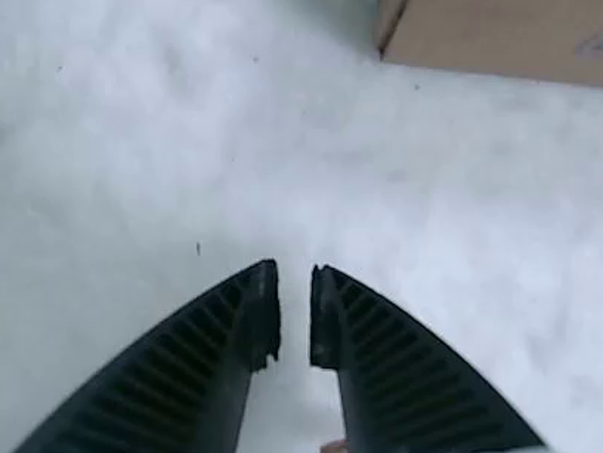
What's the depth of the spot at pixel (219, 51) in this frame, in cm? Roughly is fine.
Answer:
15 cm
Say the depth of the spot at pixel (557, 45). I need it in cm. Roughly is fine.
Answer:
14 cm
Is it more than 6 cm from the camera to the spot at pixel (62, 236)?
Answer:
yes
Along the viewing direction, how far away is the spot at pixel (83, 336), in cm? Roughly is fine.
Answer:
15 cm
